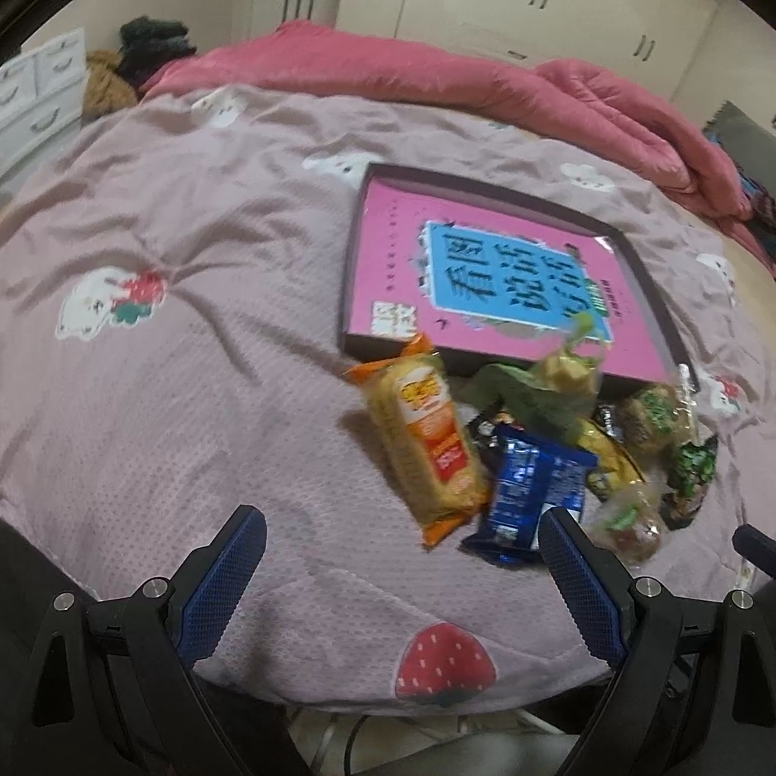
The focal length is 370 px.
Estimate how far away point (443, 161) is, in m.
0.370
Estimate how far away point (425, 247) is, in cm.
28.9
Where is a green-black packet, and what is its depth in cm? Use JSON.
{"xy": [690, 472], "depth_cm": 19.3}
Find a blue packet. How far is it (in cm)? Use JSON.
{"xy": [532, 489], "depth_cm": 17.7}
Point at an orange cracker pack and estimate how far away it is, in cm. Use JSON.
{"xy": [425, 440], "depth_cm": 17.2}
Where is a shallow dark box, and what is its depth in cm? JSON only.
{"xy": [647, 279], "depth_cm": 31.6}
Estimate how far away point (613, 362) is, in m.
0.274
